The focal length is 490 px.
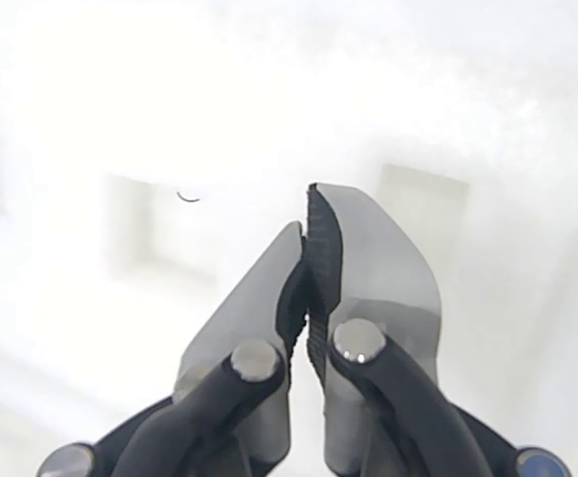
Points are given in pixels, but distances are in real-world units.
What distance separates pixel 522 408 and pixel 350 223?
16.3 centimetres

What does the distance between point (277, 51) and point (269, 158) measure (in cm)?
3.8

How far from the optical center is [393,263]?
102 millimetres

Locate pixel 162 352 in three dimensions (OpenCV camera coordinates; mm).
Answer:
(-59, 54, 237)

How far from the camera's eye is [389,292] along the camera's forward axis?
0.098 metres

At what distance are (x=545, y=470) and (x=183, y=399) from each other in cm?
5.7

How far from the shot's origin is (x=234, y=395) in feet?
0.264

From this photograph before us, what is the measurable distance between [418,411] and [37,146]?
18.7 centimetres

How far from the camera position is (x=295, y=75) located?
16.7 centimetres

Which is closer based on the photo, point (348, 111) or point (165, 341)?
point (348, 111)

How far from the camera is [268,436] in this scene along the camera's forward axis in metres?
0.086

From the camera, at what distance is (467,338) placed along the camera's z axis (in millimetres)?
205

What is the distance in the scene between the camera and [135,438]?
0.075 metres

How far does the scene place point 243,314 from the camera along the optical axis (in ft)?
0.325

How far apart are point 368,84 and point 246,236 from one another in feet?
0.247

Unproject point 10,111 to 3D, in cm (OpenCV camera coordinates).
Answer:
(-11.1, -5.1, 19.7)

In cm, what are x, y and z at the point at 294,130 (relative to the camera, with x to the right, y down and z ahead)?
(0.3, -3.8, 17.6)

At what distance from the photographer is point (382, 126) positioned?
169 millimetres

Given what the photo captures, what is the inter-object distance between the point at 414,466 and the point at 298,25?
0.449 feet
